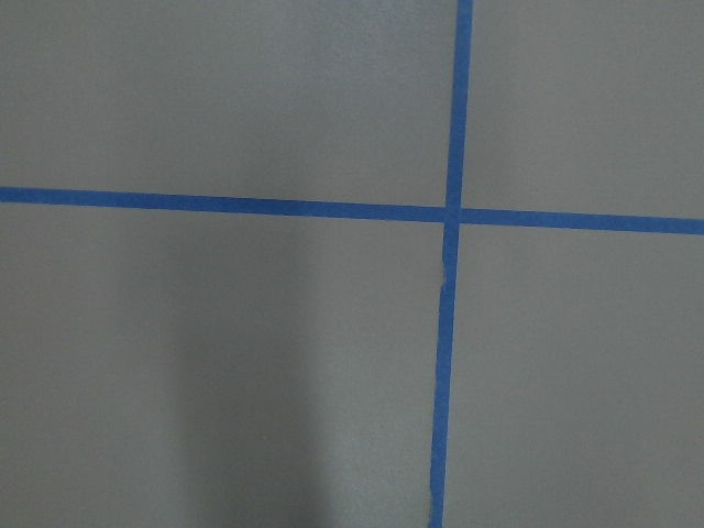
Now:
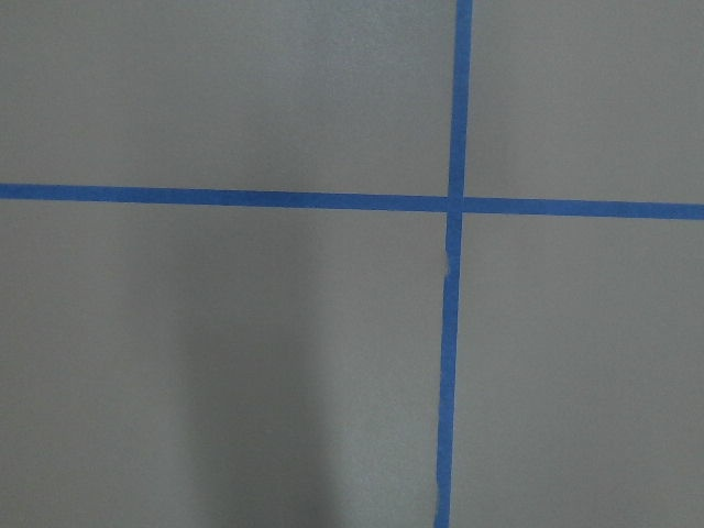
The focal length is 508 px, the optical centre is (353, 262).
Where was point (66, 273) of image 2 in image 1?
[64, 277]
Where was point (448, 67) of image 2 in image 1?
[447, 80]
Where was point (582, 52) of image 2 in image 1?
[579, 67]
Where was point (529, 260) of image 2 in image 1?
[524, 271]
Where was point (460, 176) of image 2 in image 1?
[457, 187]
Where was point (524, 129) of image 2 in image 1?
[521, 142]
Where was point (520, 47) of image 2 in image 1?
[519, 61]
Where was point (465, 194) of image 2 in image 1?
[463, 205]
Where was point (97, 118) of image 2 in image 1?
[98, 123]
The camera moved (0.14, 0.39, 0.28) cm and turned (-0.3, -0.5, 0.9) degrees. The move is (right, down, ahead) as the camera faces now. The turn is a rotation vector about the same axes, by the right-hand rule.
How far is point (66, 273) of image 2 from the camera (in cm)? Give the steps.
In image 1: (64, 277)
Lens distortion: small
Without the rotation = (64, 277) rotated by (0.3, 0.5, -0.9) degrees = (70, 279)
Shift in y = 279 - 273 = 6 px, too small to triangulate
Depth by eye ≈ 33.4 cm
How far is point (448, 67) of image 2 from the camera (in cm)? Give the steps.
In image 1: (447, 80)
Lens distortion: small
Without the rotation = (447, 80) rotated by (0.3, 0.5, -0.9) degrees = (449, 75)
Shift in y = 75 - 67 = 8 px, too small to triangulate
Depth by eye ≈ 32.4 cm
